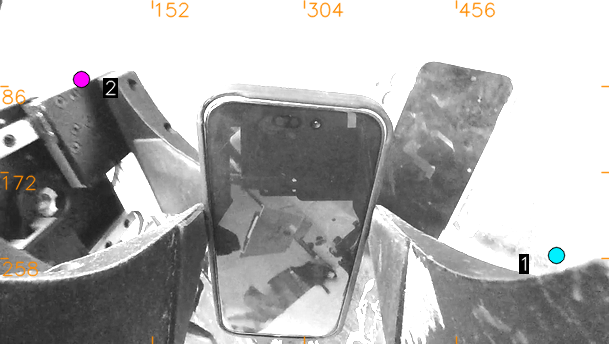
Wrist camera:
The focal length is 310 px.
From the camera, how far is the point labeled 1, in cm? The distance between the lens and the point labeled 1 is 18.7 cm.
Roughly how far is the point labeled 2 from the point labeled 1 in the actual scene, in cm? Between the point labeled 2 and the point labeled 1, the distance is 70.5 cm.
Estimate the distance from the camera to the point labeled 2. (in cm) The point labeled 2 sits 55.7 cm from the camera.
